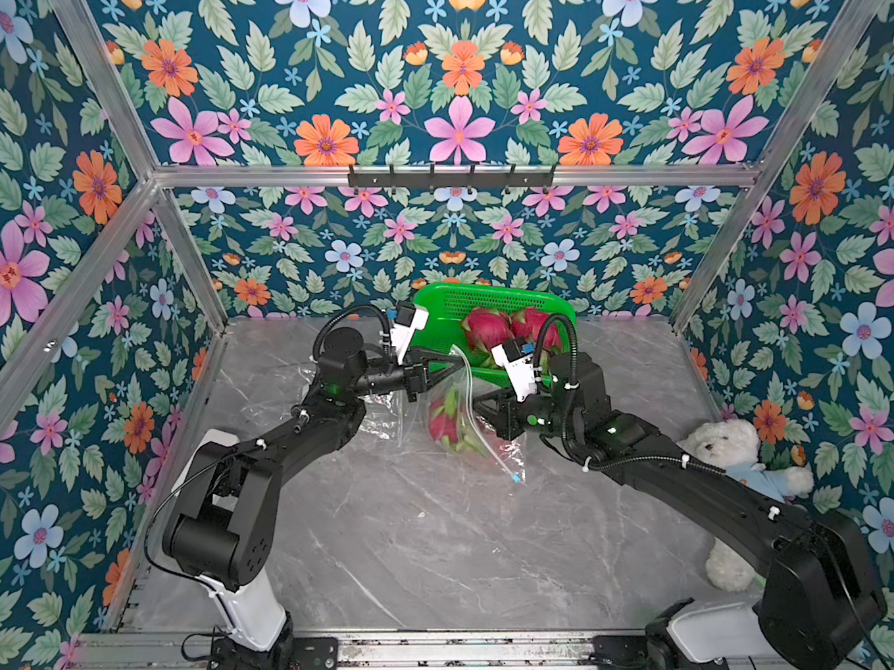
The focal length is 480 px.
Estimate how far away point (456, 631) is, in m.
0.794
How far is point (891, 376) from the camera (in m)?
0.712
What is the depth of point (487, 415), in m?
0.759
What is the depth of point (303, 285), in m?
1.172
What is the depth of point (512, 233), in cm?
107.3
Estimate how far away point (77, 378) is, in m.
0.791
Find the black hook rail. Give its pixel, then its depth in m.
(431, 181), 0.929 m
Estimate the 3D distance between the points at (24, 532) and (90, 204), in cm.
52.3
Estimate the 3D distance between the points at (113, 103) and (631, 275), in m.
1.106
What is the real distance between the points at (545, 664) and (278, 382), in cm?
76.2
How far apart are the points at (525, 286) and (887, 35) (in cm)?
70.6
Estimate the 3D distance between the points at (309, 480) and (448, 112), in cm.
74.3
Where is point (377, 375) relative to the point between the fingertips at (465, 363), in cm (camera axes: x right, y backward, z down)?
-13.6, 3.6, 1.9
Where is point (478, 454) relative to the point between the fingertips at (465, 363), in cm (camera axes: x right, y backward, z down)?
2.1, -0.3, 14.6
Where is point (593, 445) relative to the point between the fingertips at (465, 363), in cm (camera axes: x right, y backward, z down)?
14.8, 16.1, 10.4
